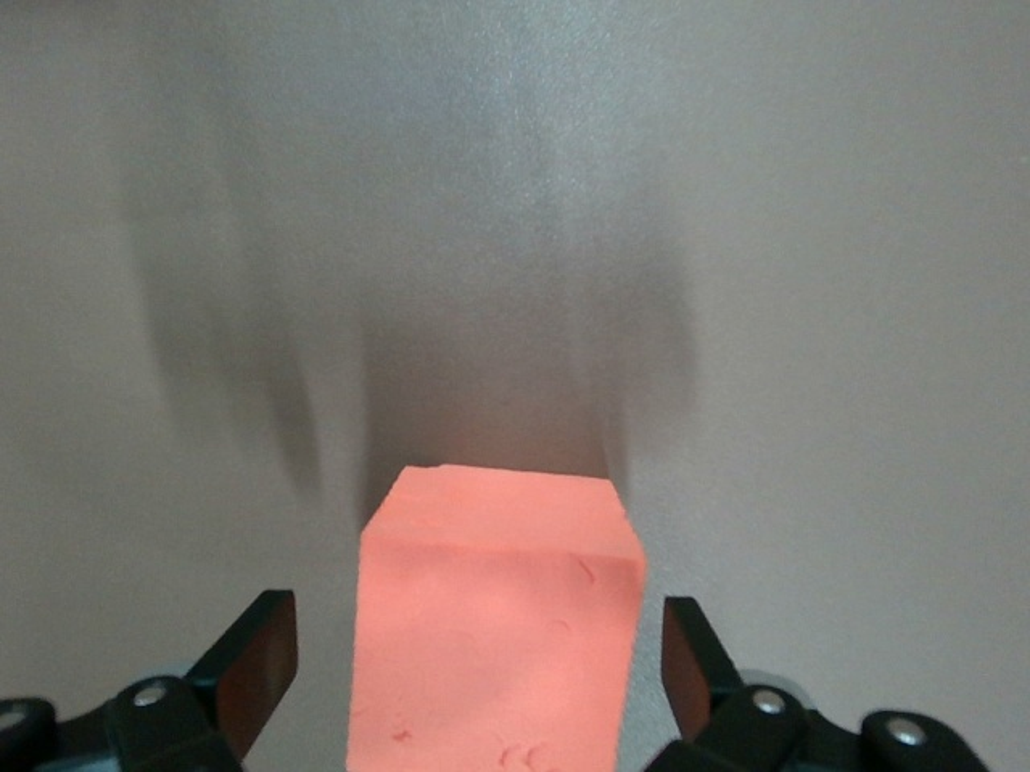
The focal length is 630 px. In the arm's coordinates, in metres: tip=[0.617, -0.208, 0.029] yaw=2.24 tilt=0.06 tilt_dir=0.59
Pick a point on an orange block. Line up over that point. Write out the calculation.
Orange block: at (491, 637)
Where the gripper would land: (480, 628)
Offset right in the picture ≈ 0.004 m
Offset up in the picture ≈ 0.013 m
Picture right, in the arm's axes = (cos(yaw), sin(yaw)) = (cos(2.24), sin(2.24)) = (-0.620, 0.784)
Picture up, in the arm's axes = (-sin(yaw), cos(yaw)) = (-0.784, -0.620)
Move = offset right × picture right + offset up × picture up = 0.004 × (-0.620, 0.784) + 0.013 × (-0.784, -0.620) = (-0.013, -0.005) m
Target = tip + move = (0.617, -0.208) + (-0.013, -0.005) = (0.604, -0.213) m
Length of the move = √((-0.013)² + (-0.005)²) = 0.014 m
Lined up already (within 0.02 m)? 0.014 < 0.02, so yes
